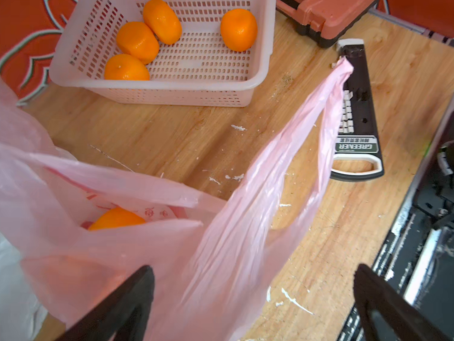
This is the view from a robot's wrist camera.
The pale perforated plastic basket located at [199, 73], left of the hand or right of it?

left

how much further does the gripper need to advance to be level with the pale perforated plastic basket
Measure in inches. Roughly is fine. Digits only.

15

